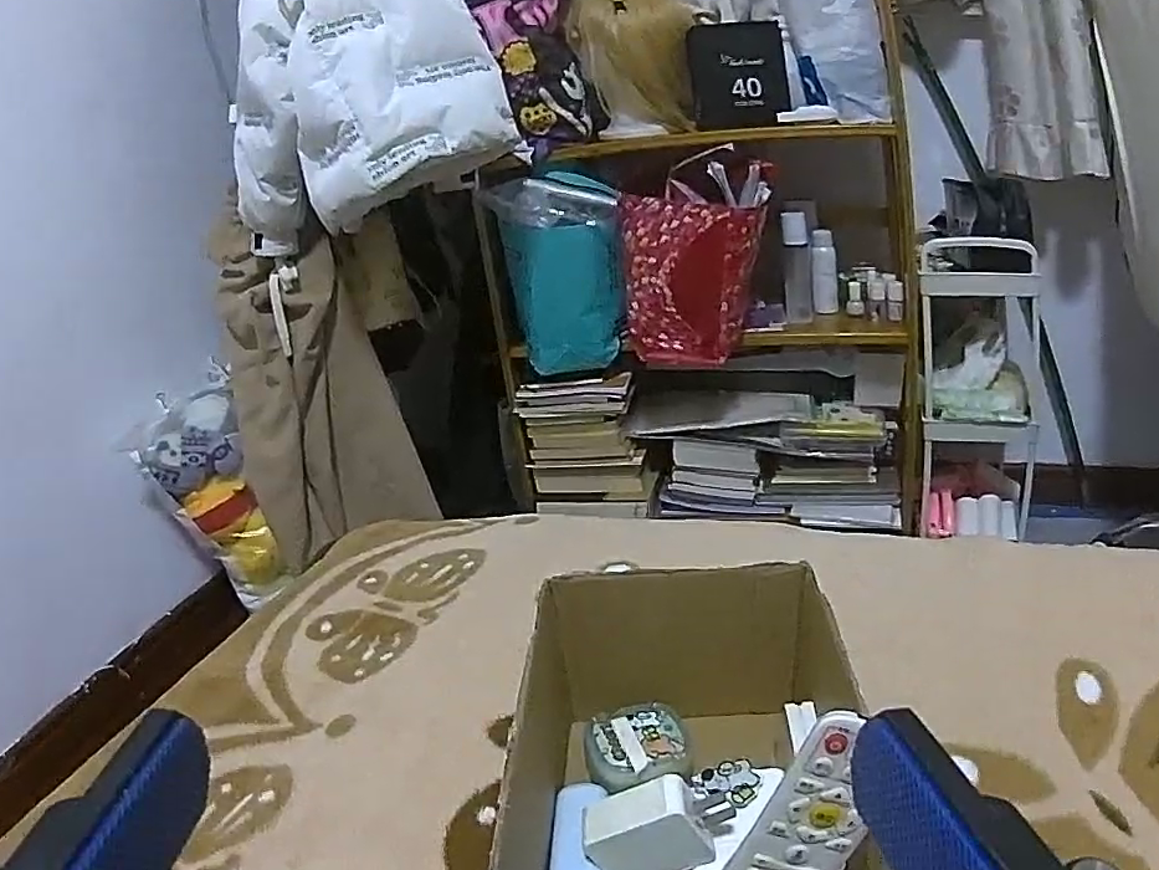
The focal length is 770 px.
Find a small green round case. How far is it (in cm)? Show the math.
Pixel: (639, 743)
Edges: (584, 759), (685, 733)
Apparent size = √((685 - 584)² + (759 - 733)²) = 104 px
Actual size ≈ 5.6 cm
Depth = focal length · actual size / apparent size = 770 · 5.6 / 104 = 41.5 cm
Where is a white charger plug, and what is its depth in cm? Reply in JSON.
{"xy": [649, 834], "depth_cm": 30.9}
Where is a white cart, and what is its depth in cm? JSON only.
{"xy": [978, 393], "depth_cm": 105.6}
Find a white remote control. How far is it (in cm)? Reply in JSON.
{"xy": [779, 847], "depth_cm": 26.0}
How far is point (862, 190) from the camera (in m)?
1.183
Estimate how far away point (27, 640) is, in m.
1.067
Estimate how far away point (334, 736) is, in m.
0.479
